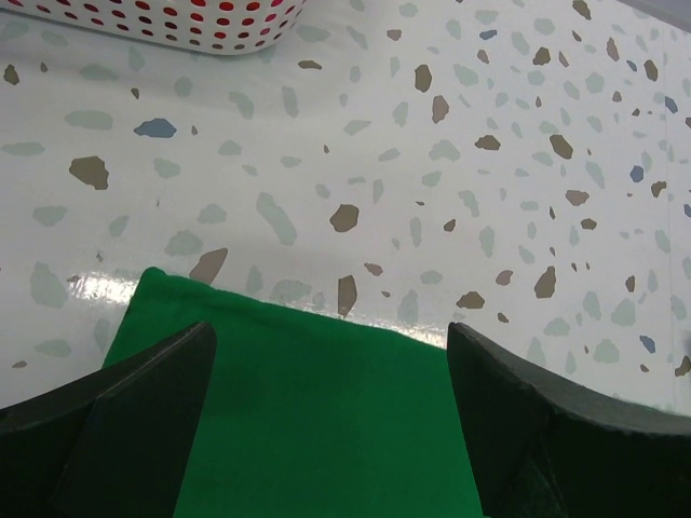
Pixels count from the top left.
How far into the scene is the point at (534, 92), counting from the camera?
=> 299 millimeters
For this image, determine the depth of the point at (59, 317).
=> 190 millimeters
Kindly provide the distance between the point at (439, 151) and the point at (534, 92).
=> 97 millimeters
